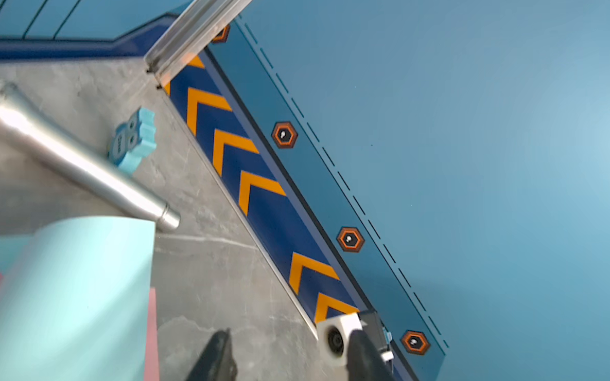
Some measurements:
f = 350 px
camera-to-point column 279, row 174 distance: 59 cm
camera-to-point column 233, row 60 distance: 55 cm
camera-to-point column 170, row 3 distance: 47 cm
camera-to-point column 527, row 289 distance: 53 cm
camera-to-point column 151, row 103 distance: 49 cm
